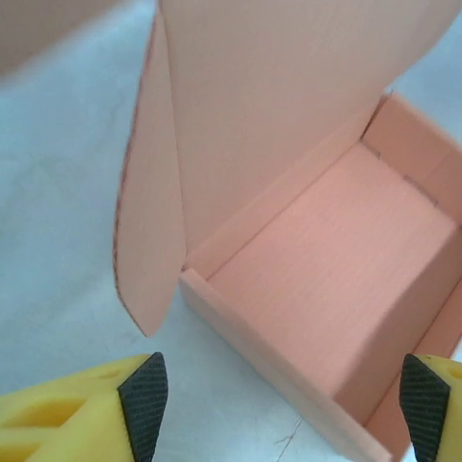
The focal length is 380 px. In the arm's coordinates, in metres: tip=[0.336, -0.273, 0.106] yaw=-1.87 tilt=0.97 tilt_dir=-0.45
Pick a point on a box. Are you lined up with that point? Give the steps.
Box: pixel (337, 236)
Going straight down, the gripper lands at: (244, 402)
Error right in the picture ≈ 0.048 m
Error up in the picture ≈ 0.084 m
Picture right, in the arm's axes = (cos(yaw), sin(yaw)) = (cos(-1.87), sin(-1.87)) = (-0.295, -0.956)
Picture up, in the arm's axes = (-sin(yaw), cos(yaw)) = (0.956, -0.295)
Move = error right × picture right + error up × picture up = 0.048 × (-0.295, -0.956) + 0.084 × (0.956, -0.295) = (0.066, -0.071) m
Target = tip + move = (0.336, -0.273) + (0.066, -0.071) = (0.402, -0.344) m
Distance to move = √(0.066² + (-0.071)²) = 0.097 m
Lined up (within 0.02 m)? 0.097 ≥ 0.02, so no
